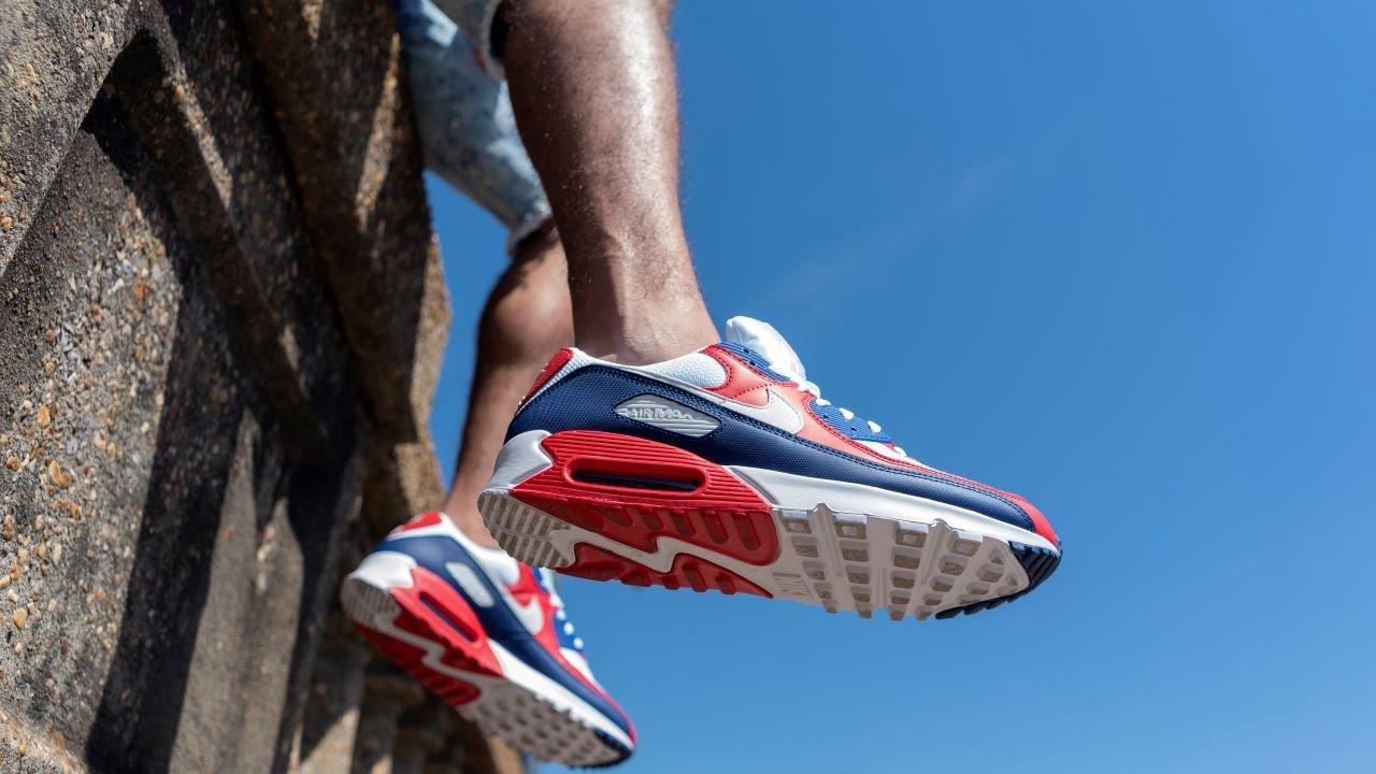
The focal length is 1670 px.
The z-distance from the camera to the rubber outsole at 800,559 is 845 mm.
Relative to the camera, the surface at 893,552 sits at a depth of 834 mm.
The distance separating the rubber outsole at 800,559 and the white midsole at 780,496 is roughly 35 mm.
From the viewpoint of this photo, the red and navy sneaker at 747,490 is 845 mm away.
